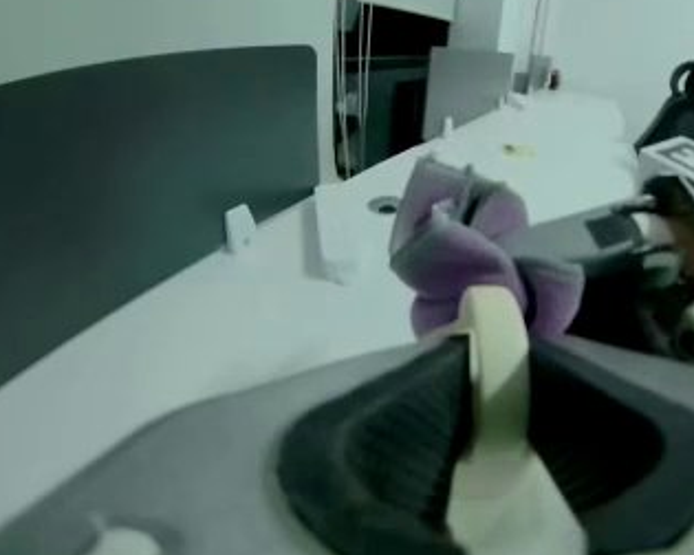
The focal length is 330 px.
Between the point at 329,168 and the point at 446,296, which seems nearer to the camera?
the point at 446,296

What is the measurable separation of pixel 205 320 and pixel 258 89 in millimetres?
279

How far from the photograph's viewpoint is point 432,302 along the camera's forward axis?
6.05 inches

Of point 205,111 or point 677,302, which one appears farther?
point 205,111

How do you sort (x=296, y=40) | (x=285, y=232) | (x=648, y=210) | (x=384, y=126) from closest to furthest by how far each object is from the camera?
1. (x=648, y=210)
2. (x=285, y=232)
3. (x=296, y=40)
4. (x=384, y=126)

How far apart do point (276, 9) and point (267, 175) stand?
362 millimetres

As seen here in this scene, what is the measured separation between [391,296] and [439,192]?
9.58 inches

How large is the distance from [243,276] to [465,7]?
141.6cm

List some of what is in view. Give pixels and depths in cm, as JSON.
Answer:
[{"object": "pale drink container", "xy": [490, 377], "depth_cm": 10.1}]

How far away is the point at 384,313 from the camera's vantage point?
38.4cm

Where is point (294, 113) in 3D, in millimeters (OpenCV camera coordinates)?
(-88, -226, 458)

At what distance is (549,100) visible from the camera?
56.48 inches

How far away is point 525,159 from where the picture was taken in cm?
71.1

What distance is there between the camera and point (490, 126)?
0.94 metres

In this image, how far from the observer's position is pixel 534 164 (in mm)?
689

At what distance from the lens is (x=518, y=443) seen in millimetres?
100

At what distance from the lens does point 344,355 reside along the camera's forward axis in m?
0.35

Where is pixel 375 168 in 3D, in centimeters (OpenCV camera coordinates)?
(5.2, -22.8, 69.1)
